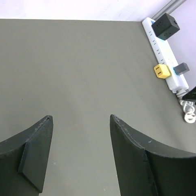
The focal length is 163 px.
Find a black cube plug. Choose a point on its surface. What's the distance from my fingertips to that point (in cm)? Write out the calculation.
Where the fingertips would meet: pixel (79, 118), depth ≈ 14.9 cm
Black cube plug: pixel (165, 25), depth ≈ 57.8 cm
Ahead = object depth − fingertip depth = 57.8 − 14.9 = 42.9 cm
Right of the fingertips ≈ 31.1 cm
Down from the fingertips ≈ -27.8 cm
Distance = √(ahead² + right² + down²) = √(42.9² + 31.1² + (-27.8)²) = 59.8 cm
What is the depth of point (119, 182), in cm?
11.3
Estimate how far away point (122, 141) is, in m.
0.10
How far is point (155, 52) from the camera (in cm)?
59.4
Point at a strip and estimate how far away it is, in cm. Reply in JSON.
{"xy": [163, 51], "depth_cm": 58.4}
